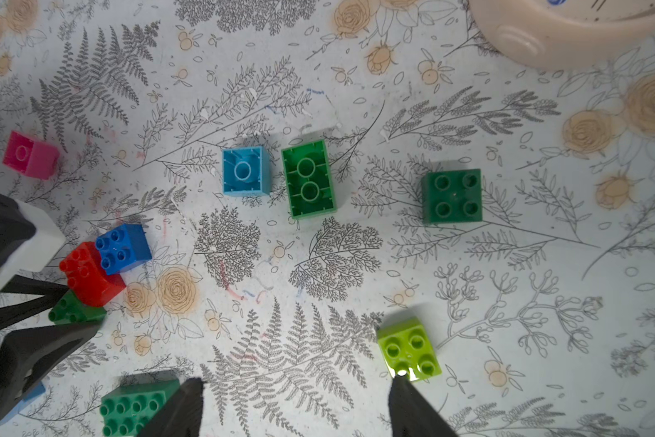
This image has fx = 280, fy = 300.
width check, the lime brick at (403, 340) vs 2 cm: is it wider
yes

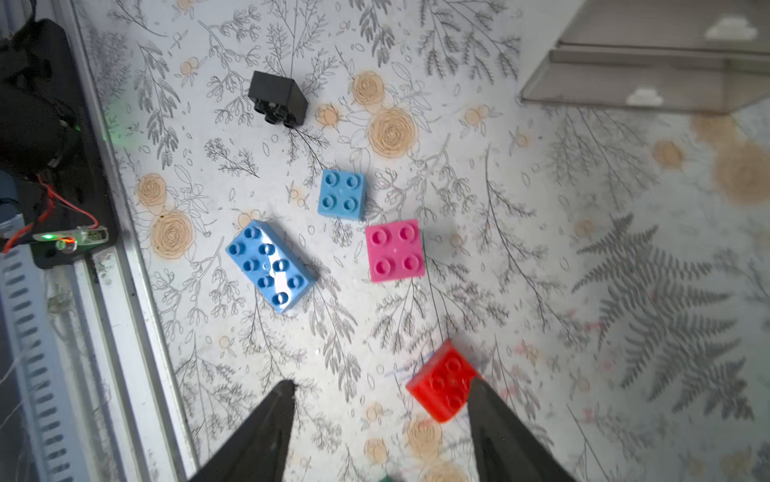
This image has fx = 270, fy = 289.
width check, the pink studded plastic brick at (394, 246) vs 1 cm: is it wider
yes

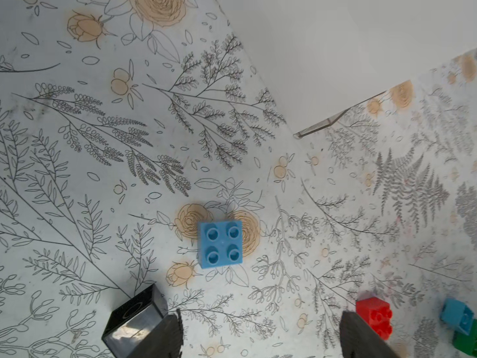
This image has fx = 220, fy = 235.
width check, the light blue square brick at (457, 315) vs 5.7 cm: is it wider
no

